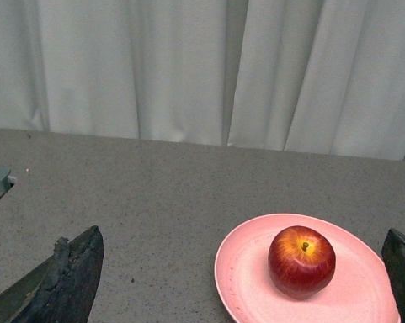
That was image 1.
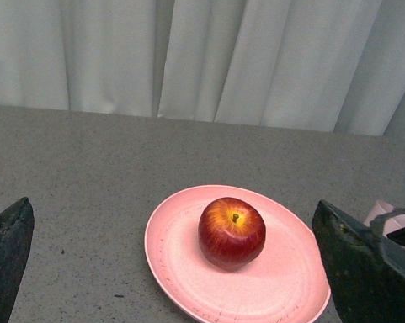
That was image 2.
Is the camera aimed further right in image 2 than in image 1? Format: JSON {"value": "yes"}
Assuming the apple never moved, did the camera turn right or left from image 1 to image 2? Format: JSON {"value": "right"}
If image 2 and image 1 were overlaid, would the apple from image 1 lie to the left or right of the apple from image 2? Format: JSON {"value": "right"}
